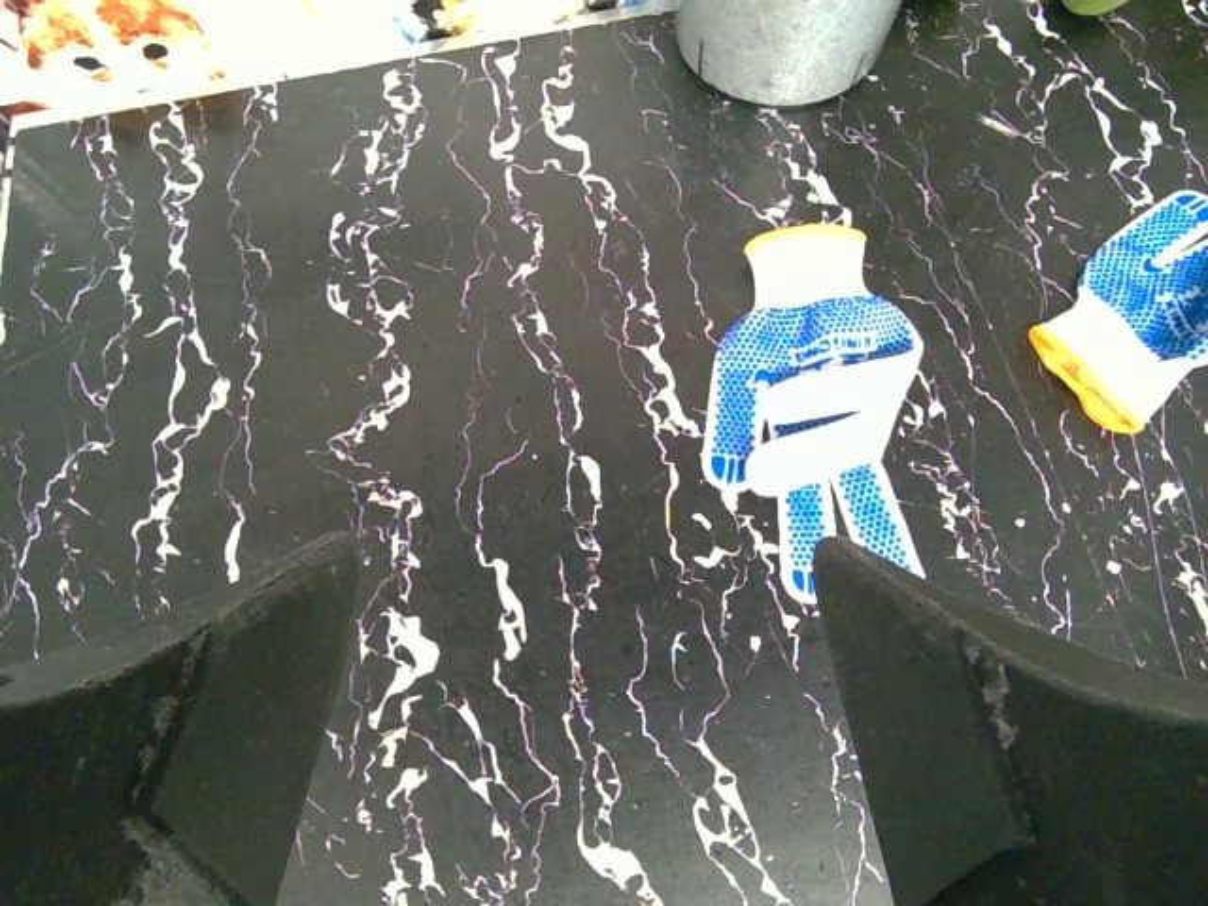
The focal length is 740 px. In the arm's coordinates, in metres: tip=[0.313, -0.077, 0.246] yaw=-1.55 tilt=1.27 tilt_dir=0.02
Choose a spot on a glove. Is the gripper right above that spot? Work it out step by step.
Glove: at (816, 369)
Spot straight below the gripper: (597, 682)
Offset right in the image ≈ 0.120 m
Offset up in the image ≈ 0.165 m
Image right, in the arm's axes = (cos(yaw), sin(yaw)) = (cos(-1.55), sin(-1.55)) = (0.021, -1.000)
Image up, in the arm's axes = (-sin(yaw), cos(yaw)) = (1.000, 0.021)
Move = offset right × image right + offset up × image up = 0.120 × (0.021, -1.000) + 0.165 × (1.000, 0.021) = (0.168, -0.117) m
Target = tip + move = (0.313, -0.077) + (0.168, -0.117) = (0.481, -0.194) m
Distance to move = √(0.168² + (-0.117)²) = 0.205 m
Lined up (within 0.02 m)? 0.205 ≥ 0.02, so no
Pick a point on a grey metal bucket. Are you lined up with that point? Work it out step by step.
Grey metal bucket: at (765, 51)
Spot straight below the gripper: (597, 682)
Offset right in the image ≈ 0.104 m
Offset up in the image ≈ 0.370 m
Image right, in the arm's axes = (cos(yaw), sin(yaw)) = (cos(-1.55), sin(-1.55)) = (0.021, -1.000)
Image up, in the arm's axes = (-sin(yaw), cos(yaw)) = (1.000, 0.021)
Move = offset right × image right + offset up × image up = 0.104 × (0.021, -1.000) + 0.370 × (1.000, 0.021) = (0.372, -0.096) m
Target = tip + move = (0.313, -0.077) + (0.372, -0.096) = (0.685, -0.173) m
Distance to move = √(0.372² + (-0.096)²) = 0.384 m
Lined up (within 0.02 m)? 0.384 ≥ 0.02, so no
